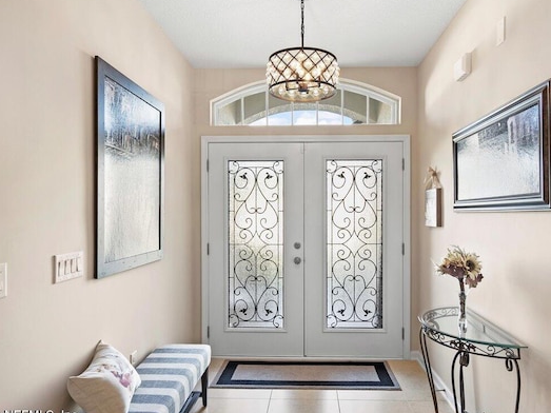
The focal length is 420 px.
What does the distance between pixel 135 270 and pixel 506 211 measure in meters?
2.21

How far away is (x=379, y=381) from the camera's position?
333 cm

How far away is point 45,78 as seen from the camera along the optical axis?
182cm

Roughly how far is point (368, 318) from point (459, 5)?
267cm

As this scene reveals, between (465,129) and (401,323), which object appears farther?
(401,323)

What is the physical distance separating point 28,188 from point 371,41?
2726 millimetres

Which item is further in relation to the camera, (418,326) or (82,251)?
(418,326)

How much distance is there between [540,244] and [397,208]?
6.65 ft

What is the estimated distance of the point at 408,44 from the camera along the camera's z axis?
3.41 m

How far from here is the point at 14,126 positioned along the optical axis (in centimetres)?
162

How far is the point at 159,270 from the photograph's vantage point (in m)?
3.13

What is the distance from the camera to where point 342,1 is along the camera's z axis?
2.75 m

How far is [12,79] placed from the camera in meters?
1.62

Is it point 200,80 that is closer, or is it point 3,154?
point 3,154

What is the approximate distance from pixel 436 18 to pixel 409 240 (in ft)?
6.19

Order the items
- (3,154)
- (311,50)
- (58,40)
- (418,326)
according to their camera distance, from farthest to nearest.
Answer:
(418,326) > (311,50) > (58,40) > (3,154)

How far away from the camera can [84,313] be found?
2112 mm

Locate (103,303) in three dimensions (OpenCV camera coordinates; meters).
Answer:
(-0.92, 0.53, 2.30)

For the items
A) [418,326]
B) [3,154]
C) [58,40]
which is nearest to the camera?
[3,154]

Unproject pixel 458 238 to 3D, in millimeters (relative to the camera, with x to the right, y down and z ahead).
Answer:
(1263, 221, 2804)

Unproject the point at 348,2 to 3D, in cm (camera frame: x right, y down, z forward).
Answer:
(49, -136, 276)

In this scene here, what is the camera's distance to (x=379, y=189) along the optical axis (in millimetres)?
3846

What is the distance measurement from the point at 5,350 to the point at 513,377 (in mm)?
2263
